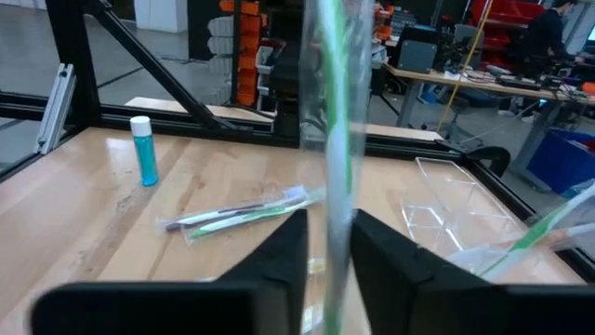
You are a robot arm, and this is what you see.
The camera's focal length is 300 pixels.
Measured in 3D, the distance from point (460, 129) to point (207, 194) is 324.4cm.
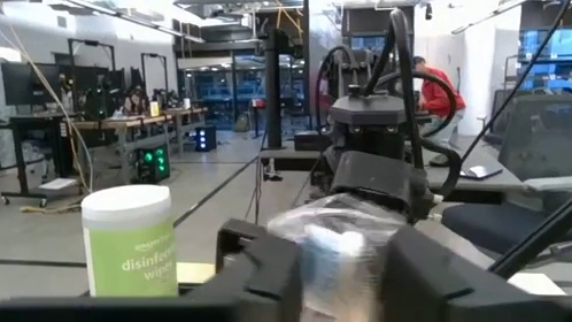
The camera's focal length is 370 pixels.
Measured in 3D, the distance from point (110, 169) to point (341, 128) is 483.9cm.
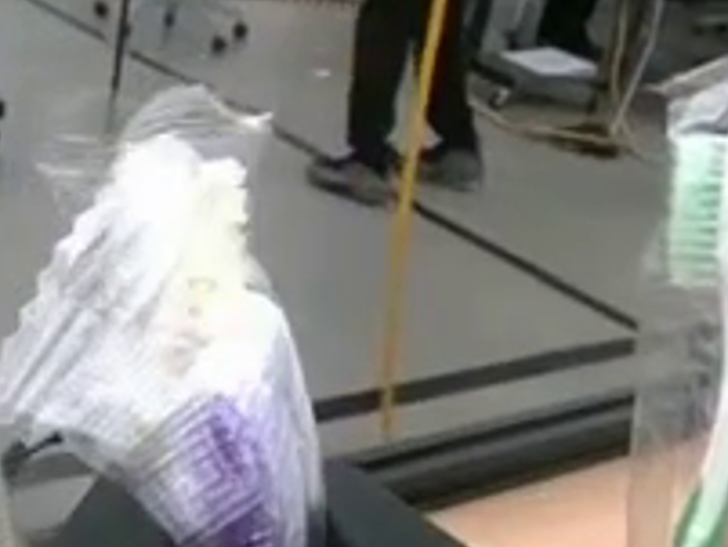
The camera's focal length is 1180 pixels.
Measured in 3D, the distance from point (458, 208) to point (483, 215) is 7.6cm.
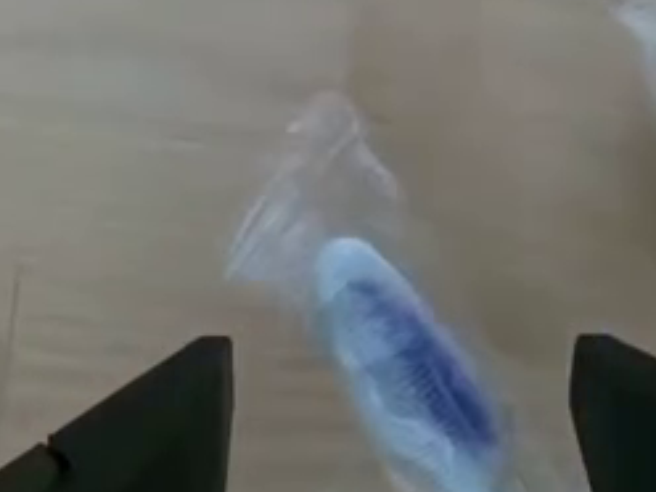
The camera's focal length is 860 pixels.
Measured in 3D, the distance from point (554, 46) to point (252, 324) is 5.4cm.
